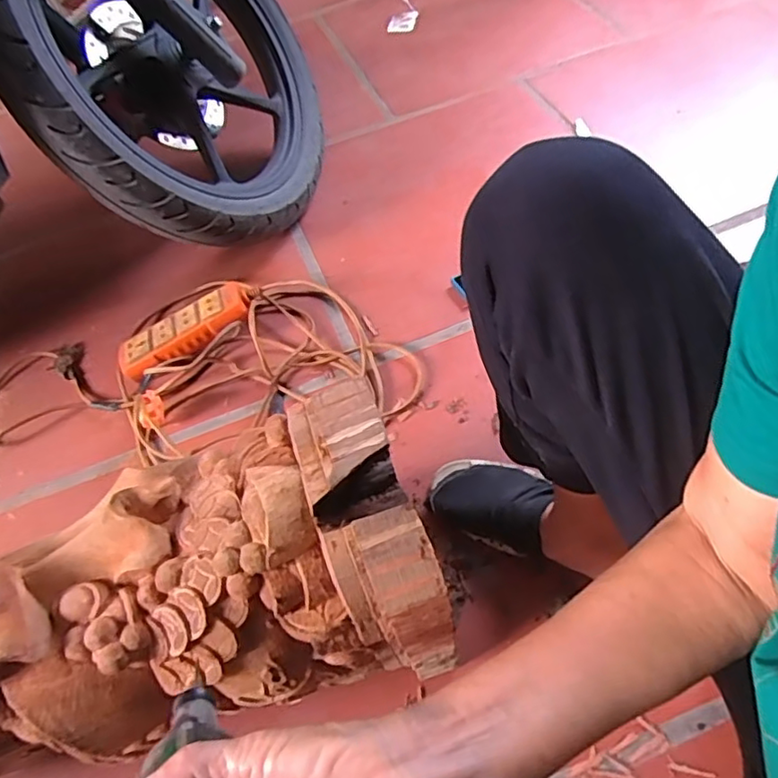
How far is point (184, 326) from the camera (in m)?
0.80
